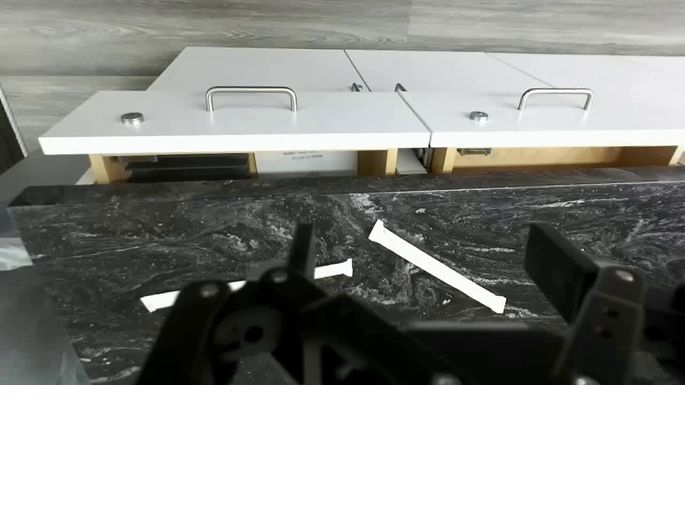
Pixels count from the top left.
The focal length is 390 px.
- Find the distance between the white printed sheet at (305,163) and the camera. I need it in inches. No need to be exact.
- 22 inches.
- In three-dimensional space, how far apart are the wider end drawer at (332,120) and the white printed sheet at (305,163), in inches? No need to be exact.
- 4 inches.
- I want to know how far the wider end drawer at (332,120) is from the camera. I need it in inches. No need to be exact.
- 19 inches.
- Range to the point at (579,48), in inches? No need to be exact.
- 54 inches.
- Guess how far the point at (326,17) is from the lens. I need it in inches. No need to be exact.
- 47 inches.
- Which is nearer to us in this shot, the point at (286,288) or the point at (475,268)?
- The point at (286,288).
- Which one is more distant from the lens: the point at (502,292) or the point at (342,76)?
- The point at (342,76).
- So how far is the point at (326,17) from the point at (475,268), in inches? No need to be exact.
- 38 inches.
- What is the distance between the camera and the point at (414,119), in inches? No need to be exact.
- 20 inches.
